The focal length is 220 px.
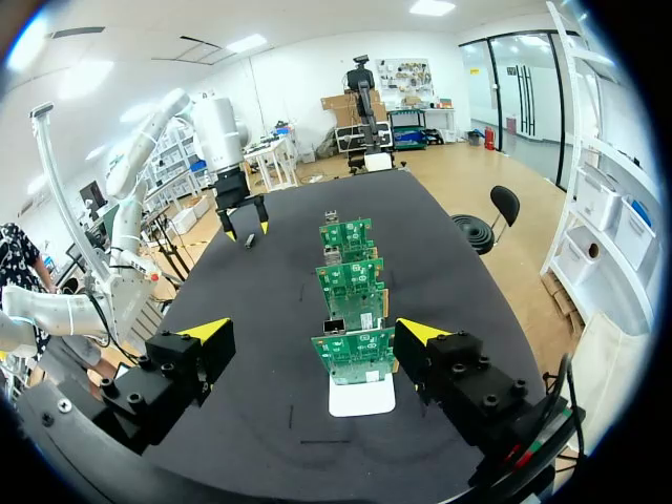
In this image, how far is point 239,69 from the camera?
2968 mm

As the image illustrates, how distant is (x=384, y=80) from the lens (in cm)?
317.9

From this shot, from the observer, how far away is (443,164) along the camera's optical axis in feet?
8.94

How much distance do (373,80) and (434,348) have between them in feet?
8.54

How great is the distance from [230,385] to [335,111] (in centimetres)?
383.2

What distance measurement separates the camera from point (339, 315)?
25.5cm

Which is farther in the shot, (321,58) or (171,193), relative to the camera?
(171,193)

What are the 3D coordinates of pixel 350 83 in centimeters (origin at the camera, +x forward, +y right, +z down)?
(184.4, 28.4, -167.8)

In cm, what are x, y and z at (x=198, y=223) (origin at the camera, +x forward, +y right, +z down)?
(298.6, -187.1, -33.6)

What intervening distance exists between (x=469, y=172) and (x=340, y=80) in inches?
105.54

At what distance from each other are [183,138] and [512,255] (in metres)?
5.58

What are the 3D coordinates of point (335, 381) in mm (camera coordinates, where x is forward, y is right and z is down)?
(208, 14, 148)

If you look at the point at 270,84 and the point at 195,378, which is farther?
the point at 270,84

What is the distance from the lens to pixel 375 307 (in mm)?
246

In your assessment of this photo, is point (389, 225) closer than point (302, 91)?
Yes

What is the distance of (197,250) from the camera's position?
229.2 cm

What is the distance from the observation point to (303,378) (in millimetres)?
256

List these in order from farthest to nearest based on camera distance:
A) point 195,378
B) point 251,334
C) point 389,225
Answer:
1. point 389,225
2. point 251,334
3. point 195,378

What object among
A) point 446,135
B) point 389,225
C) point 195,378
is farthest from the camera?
point 446,135

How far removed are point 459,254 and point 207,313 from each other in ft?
1.67

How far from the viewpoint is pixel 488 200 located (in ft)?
5.87

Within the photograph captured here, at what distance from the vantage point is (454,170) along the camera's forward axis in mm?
2478

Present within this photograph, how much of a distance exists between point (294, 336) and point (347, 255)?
0.15 meters
